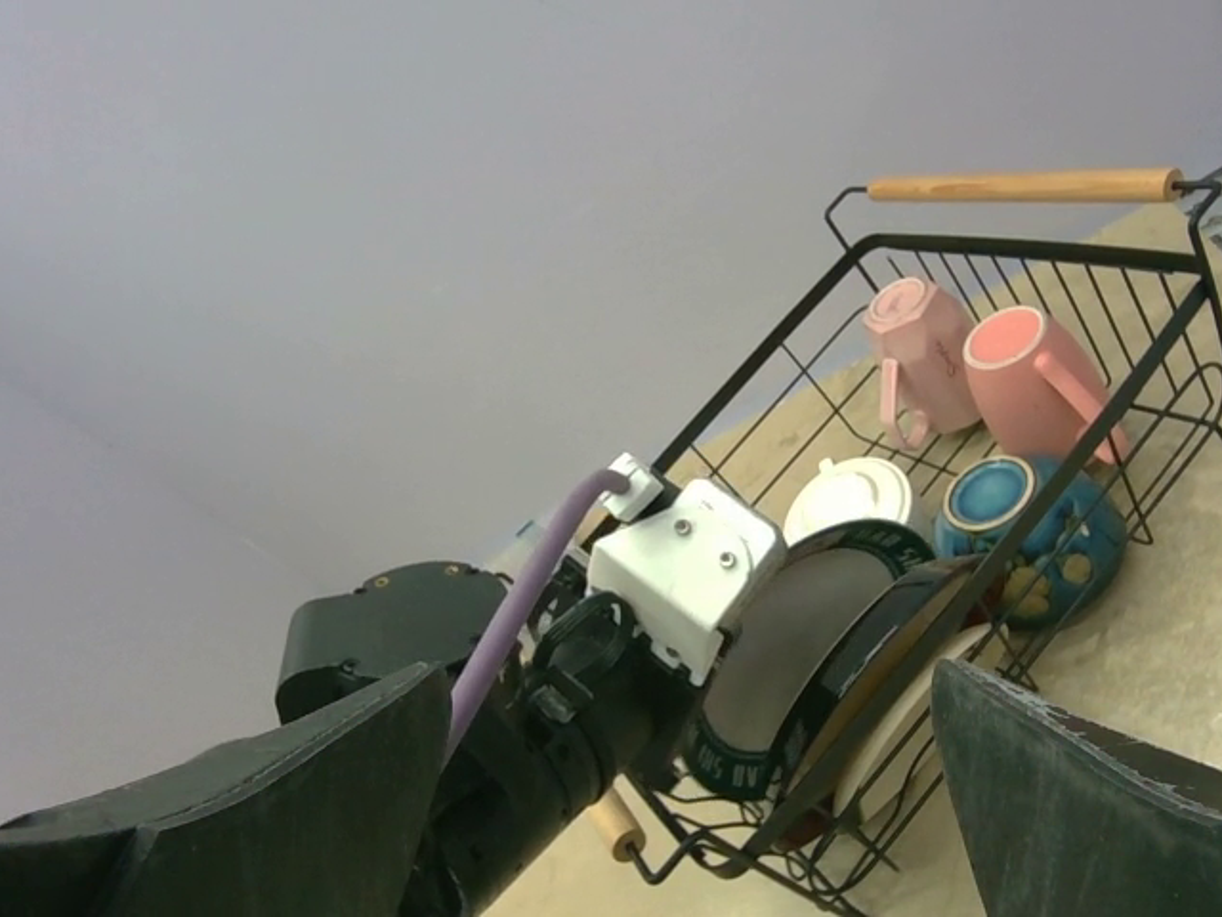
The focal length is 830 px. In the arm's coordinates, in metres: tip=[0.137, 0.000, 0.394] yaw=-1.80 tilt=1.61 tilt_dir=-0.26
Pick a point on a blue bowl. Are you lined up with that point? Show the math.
Blue bowl: at (1074, 541)
Where the gripper would land, going straight down: below the picture
Offset right in the picture: about 0.053 m
Offset up in the picture: about 0.261 m
Picture right, in the arm's axes = (cos(yaw), sin(yaw)) = (cos(-1.80), sin(-1.80)) = (-0.227, -0.974)
Picture up, in the arm's axes = (-sin(yaw), cos(yaw)) = (0.974, -0.227)
Move = offset right * picture right + offset up * picture up = 0.053 * (-0.227, -0.974) + 0.261 * (0.974, -0.227) = (0.242, -0.111) m
Goal = tip + move = (0.137, 0.000) + (0.242, -0.111) = (0.379, -0.111) m
Distance to move = sqrt(0.242^2 + (-0.111)^2) = 0.266 m
Lined up (within 0.02 m)? 0.266 >= 0.02, so no
